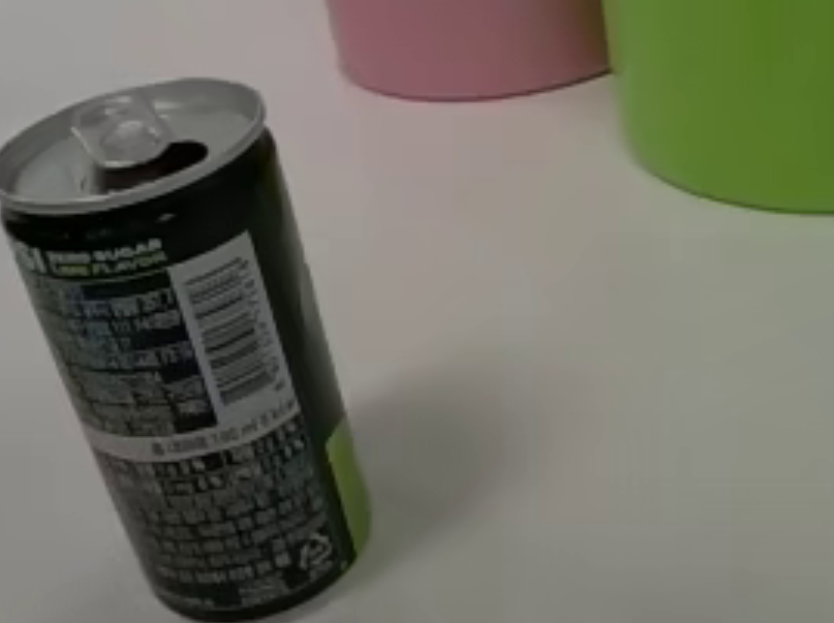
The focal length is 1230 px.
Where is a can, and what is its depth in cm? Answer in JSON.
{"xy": [193, 345], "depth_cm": 22.1}
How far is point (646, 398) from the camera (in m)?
0.301
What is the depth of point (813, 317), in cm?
31.8
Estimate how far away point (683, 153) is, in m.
0.378
